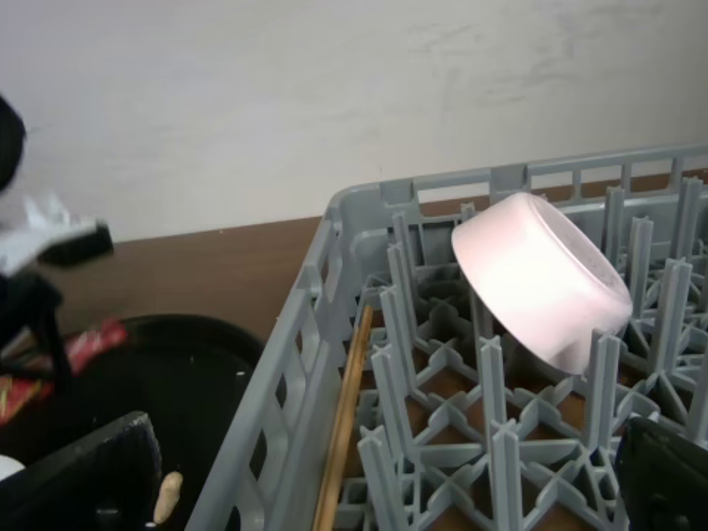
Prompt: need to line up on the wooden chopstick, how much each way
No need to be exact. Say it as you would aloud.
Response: left three centimetres, down fourteen centimetres

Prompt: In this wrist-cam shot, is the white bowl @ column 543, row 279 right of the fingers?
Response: yes

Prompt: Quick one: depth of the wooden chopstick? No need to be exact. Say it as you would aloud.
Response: twenty-four centimetres

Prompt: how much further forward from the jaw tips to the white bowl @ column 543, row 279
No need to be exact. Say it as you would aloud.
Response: sixteen centimetres

